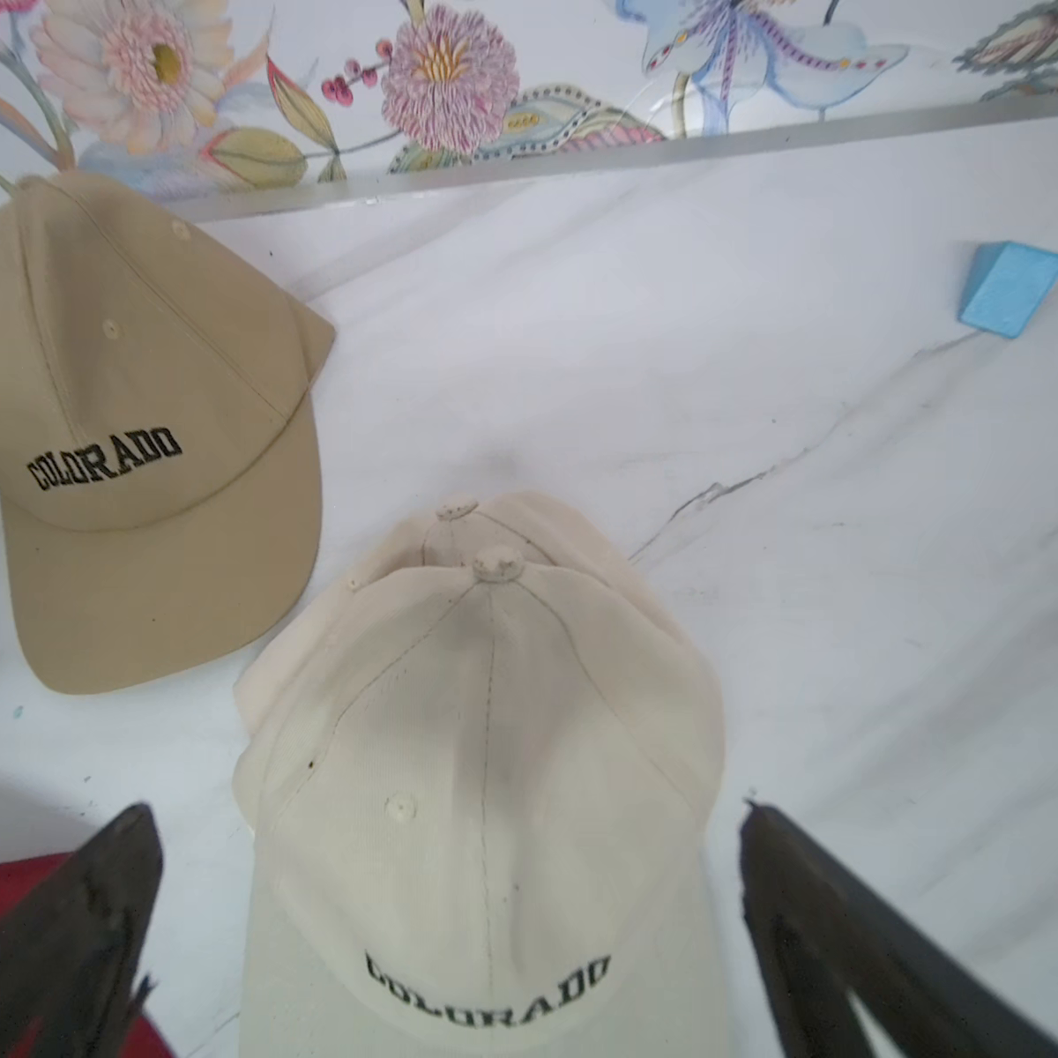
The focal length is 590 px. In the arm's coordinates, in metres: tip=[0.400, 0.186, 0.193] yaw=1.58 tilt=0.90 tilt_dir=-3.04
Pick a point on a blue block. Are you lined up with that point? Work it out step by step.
Blue block: at (1016, 270)
Going straight down, the gripper lands at: (480, 827)
Offset right in the picture: about 0.274 m
Offset up in the picture: about 0.238 m
Picture right, in the arm's axes = (cos(yaw), sin(yaw)) = (cos(1.58), sin(1.58)) = (-0.009, 1.000)
Picture up, in the arm's axes = (-sin(yaw), cos(yaw)) = (-1.000, -0.009)
Move = offset right * picture right + offset up * picture up = 0.274 * (-0.009, 1.000) + 0.238 * (-1.000, -0.009) = (-0.240, 0.272) m
New position = tip + move = (0.400, 0.186) + (-0.240, 0.272) = (0.160, 0.458) m
Length of the move = sqrt((-0.240)^2 + 0.272^2) = 0.363 m
Lined up (within 0.02 m)? 0.363 >= 0.02, so no
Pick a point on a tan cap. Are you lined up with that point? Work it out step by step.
Tan cap: at (128, 361)
Going straight down, the gripper lands at: (480, 827)
Offset right in the picture: about -0.158 m
Offset up in the picture: about 0.173 m
Picture right, in the arm's axes = (cos(yaw), sin(yaw)) = (cos(1.58), sin(1.58)) = (-0.009, 1.000)
Picture up, in the arm's axes = (-sin(yaw), cos(yaw)) = (-1.000, -0.009)
Move = offset right * picture right + offset up * picture up = -0.158 * (-0.009, 1.000) + 0.173 * (-1.000, -0.009) = (-0.172, -0.160) m
New position = tip + move = (0.400, 0.186) + (-0.172, -0.160) = (0.228, 0.026) m
Length of the move = sqrt((-0.172)^2 + (-0.160)^2) = 0.235 m
Lined up (within 0.02 m)? 0.235 >= 0.02, so no
